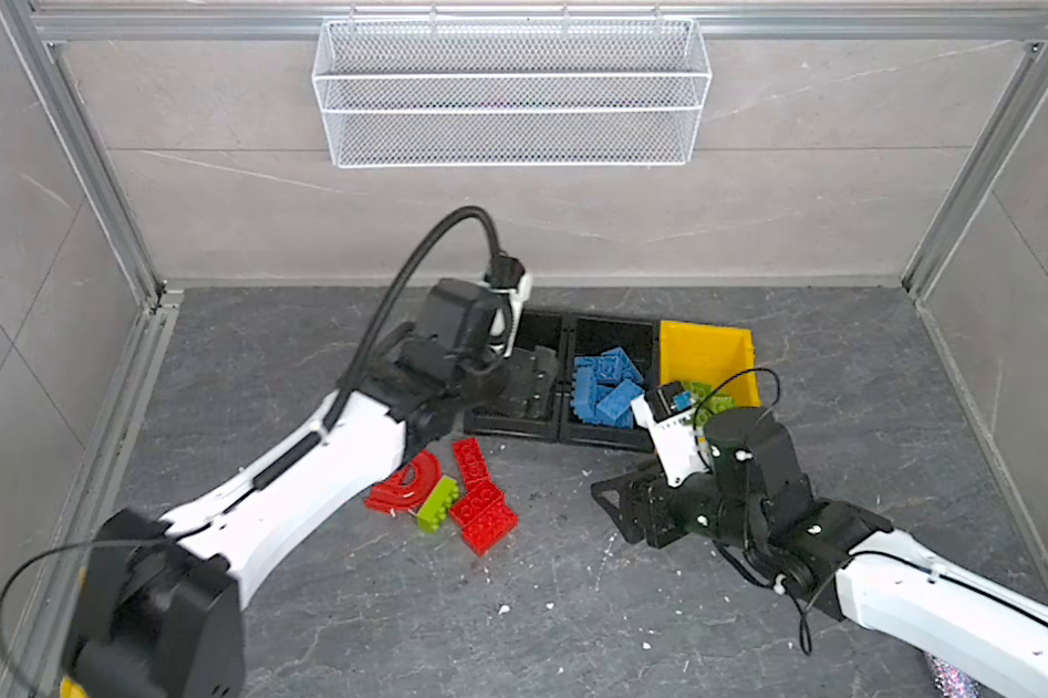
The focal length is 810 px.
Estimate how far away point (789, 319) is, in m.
1.20
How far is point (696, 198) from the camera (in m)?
1.15
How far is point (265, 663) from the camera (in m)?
0.87
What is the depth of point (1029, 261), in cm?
102.7
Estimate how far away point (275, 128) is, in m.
1.06
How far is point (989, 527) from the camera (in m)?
0.98
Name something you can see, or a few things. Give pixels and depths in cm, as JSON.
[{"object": "green lego beside arch", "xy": [443, 497], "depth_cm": 97.1}, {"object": "white wire mesh basket", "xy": [437, 89], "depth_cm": 91.9}]
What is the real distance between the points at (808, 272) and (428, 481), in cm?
69.6
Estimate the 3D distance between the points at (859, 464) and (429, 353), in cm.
64.8
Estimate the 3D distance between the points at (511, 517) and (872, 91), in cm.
70.2
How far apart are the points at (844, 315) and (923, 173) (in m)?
0.22
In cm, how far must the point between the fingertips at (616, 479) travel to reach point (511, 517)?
17.5
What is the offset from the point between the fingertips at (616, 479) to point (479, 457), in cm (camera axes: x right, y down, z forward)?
-14.9, -0.1, 17.3
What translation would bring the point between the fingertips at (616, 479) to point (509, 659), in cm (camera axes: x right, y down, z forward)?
-11.3, 19.9, 2.2
